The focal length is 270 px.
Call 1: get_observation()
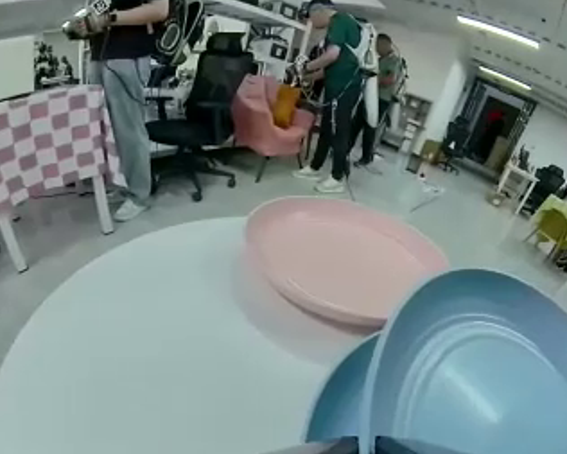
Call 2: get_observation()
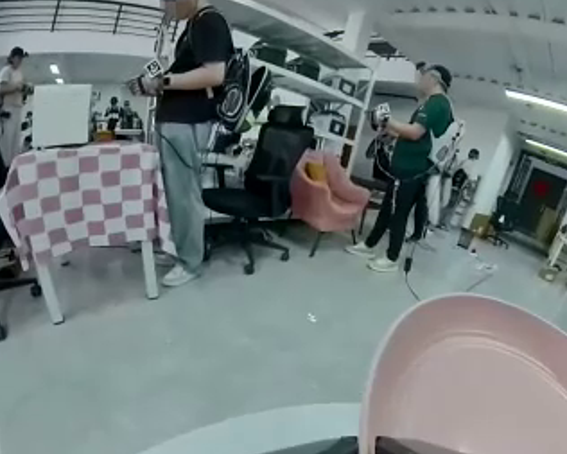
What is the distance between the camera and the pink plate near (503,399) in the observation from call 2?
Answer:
Roughly 10.9 centimeters
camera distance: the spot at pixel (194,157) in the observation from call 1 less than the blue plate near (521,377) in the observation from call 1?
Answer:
No
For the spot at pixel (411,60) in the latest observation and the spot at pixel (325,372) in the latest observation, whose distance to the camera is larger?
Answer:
The spot at pixel (411,60) in the latest observation
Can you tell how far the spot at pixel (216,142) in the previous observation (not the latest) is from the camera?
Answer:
Roughly 192.2 centimeters
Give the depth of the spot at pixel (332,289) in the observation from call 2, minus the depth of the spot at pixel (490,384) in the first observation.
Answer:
160.0 centimeters
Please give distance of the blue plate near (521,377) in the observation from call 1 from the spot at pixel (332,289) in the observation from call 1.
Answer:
Roughly 19.6 centimeters
